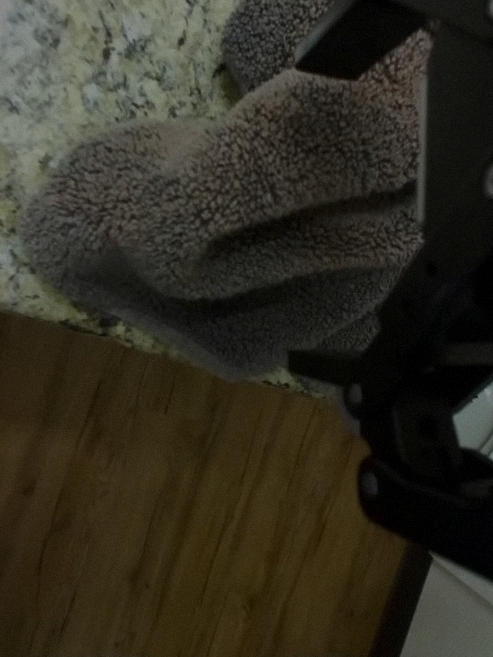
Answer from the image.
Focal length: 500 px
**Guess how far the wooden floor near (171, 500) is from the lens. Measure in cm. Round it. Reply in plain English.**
Its depth is about 127 cm.

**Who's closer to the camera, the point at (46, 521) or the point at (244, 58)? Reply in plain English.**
The point at (244, 58), it seems.

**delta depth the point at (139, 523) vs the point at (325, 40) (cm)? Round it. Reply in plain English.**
The point at (139, 523) sits 111 cm further back.

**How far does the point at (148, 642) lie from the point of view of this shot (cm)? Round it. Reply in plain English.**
The camera is 133 cm from the point at (148, 642).

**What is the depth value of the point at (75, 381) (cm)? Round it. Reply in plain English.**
110 cm or so.

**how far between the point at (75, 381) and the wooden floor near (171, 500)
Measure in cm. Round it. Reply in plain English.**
Roughly 40 cm in a straight line.

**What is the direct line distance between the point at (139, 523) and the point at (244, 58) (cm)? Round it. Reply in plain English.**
About 121 cm apart.

